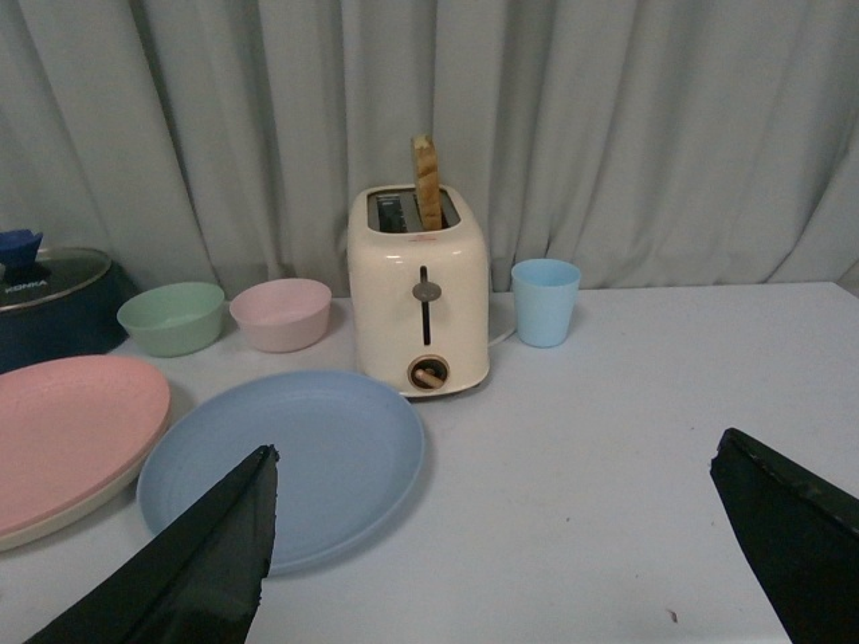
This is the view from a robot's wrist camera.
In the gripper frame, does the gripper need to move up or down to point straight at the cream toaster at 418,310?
down

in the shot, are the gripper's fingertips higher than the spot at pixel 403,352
nope

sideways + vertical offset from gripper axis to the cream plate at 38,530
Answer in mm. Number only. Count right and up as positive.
(-296, -253)

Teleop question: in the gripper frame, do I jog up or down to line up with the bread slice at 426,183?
down

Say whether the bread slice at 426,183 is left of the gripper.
yep

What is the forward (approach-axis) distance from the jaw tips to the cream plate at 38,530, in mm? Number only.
185

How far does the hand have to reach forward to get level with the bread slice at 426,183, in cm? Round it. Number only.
44

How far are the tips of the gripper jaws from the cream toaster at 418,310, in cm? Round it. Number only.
38

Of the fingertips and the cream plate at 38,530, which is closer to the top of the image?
the fingertips

